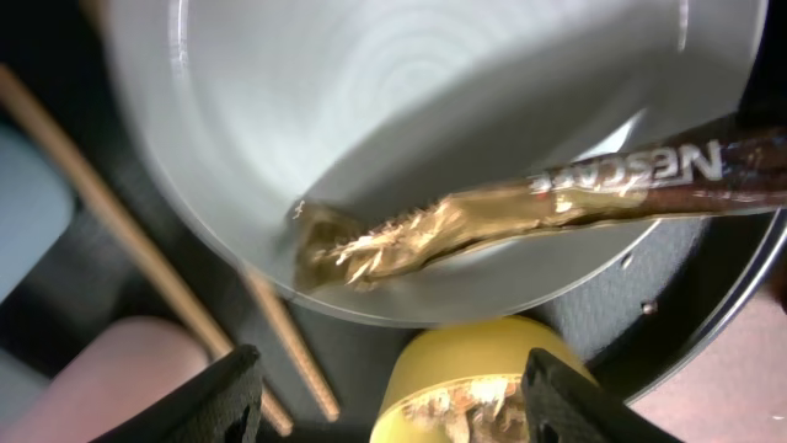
To put the wooden chopstick at column 28, row 112 where the brown wrapper at column 711, row 172 is, should it go right or left in the photo?
=> right
Assess: does a 4.4 cm forward motion of the gripper leave the fingertips short of the brown wrapper at column 711, row 172? Write 1 for yes and 0 for no.
=> 0
fingertips short of the wooden chopstick at column 28, row 112 after moving the gripper 3 cm forward? Write 1 for yes and 0 for no.
=> 1
